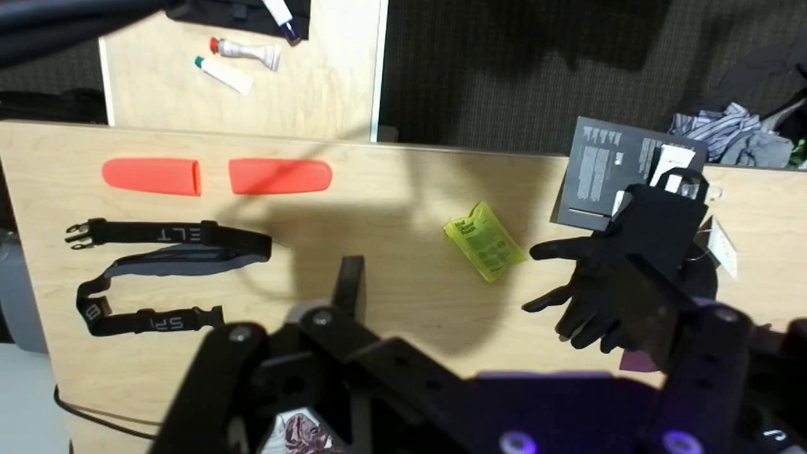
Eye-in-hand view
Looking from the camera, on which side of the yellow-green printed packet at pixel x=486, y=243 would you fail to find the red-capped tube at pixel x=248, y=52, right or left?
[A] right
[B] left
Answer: A
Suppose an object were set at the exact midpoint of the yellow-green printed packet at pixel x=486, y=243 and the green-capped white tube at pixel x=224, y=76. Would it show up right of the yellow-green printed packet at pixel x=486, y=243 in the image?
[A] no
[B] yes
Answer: A
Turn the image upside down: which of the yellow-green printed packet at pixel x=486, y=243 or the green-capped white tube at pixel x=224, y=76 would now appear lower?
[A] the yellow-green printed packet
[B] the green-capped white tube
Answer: B
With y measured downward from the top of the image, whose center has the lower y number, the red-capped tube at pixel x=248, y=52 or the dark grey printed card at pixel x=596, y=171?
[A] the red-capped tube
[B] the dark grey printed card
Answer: A
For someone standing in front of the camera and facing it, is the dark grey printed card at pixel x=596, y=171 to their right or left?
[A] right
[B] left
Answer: B
